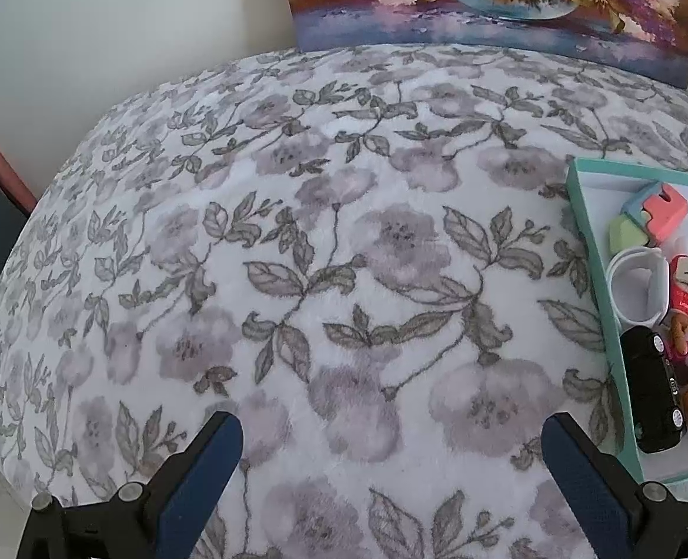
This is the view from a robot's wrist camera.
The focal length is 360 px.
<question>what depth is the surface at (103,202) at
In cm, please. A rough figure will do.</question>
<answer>Around 39 centimeters</answer>
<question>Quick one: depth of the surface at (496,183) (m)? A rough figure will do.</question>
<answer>Around 0.26 meters</answer>
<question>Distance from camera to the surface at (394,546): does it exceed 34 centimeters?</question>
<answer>No</answer>
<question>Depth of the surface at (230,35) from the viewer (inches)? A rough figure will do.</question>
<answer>Around 20 inches</answer>
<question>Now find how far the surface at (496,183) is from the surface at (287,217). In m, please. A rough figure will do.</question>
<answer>Around 0.17 meters</answer>
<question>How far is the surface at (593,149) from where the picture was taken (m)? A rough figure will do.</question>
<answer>Around 0.25 meters</answer>
